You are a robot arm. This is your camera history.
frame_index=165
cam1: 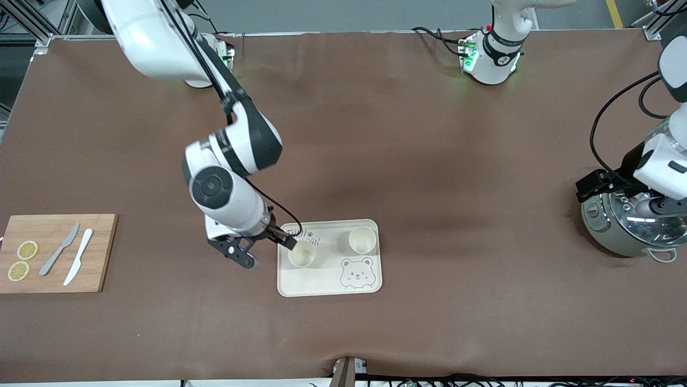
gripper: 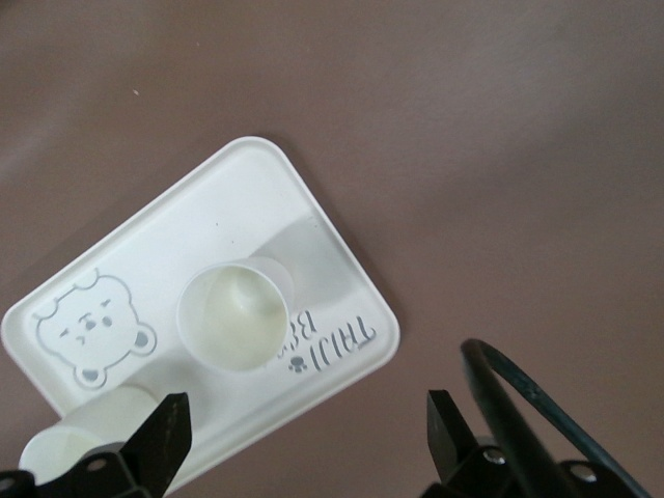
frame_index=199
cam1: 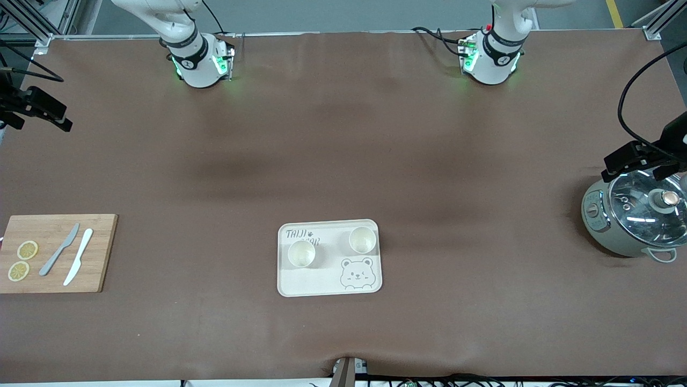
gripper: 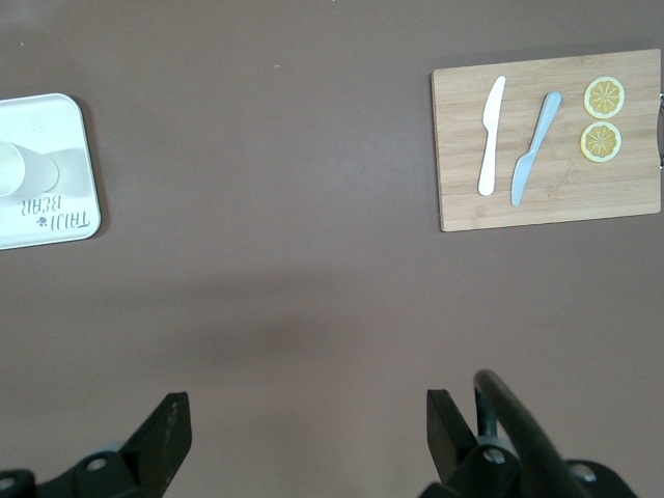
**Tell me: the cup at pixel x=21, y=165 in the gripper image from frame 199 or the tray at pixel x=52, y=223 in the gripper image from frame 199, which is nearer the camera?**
cup

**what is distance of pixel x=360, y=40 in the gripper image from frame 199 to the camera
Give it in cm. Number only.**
59.2

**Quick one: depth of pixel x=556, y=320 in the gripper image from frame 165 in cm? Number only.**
33.1

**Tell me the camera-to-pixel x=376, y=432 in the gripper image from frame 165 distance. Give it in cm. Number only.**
35.9

